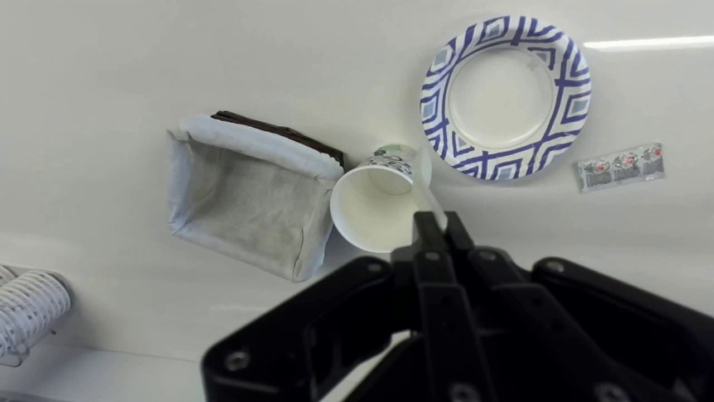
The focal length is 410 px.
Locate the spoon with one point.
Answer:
[424, 179]

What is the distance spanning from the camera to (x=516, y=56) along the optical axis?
388 mm

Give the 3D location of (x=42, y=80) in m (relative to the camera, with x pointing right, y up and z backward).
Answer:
(-0.409, 0.157, -0.528)

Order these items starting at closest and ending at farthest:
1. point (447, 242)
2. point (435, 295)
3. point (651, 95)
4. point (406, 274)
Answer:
1. point (435, 295)
2. point (406, 274)
3. point (447, 242)
4. point (651, 95)

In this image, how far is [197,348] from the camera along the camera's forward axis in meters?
0.69

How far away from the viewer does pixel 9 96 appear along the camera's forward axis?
0.55 meters

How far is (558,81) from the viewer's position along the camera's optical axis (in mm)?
380

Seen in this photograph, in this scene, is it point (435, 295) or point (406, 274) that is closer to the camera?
point (435, 295)

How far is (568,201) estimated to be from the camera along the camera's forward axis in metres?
0.44

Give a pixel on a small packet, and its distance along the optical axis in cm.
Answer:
(621,168), 40.5 cm

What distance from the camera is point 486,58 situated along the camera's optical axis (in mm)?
395

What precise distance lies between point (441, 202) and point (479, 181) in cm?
4.9

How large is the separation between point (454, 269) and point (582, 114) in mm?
307

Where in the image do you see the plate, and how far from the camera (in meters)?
(501, 97), 0.405 meters

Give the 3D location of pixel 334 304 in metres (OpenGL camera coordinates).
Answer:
(-0.007, -0.026, -0.106)

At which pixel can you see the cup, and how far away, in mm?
[368,215], 406 mm

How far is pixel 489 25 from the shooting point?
35.3 centimetres

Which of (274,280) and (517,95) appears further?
(274,280)

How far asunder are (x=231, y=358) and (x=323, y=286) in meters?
0.03

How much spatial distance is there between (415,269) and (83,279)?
73.5 cm

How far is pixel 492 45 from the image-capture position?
38.3cm
